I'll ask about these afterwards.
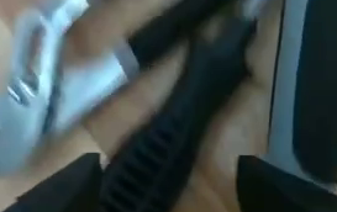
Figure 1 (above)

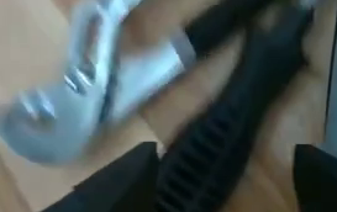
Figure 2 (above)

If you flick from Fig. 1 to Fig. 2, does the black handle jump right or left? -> right
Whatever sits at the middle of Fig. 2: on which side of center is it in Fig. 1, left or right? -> left
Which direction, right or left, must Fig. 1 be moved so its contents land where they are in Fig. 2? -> right
